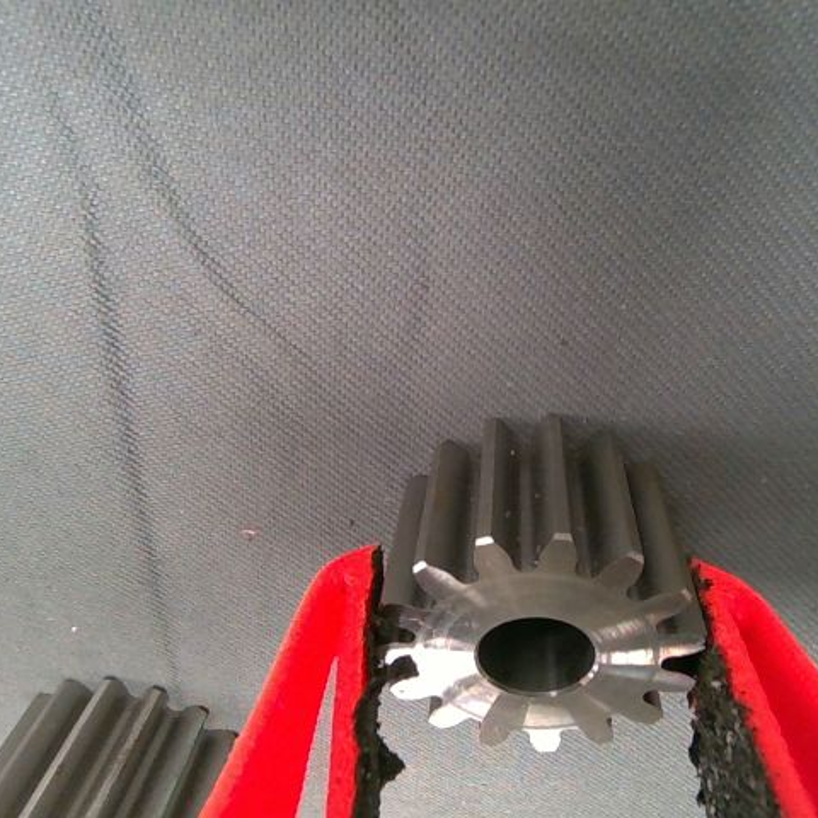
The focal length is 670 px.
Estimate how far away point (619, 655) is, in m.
0.080
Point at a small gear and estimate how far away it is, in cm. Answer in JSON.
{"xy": [542, 634], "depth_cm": 8.7}
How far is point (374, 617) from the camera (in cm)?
8.2
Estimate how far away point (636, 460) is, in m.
0.099
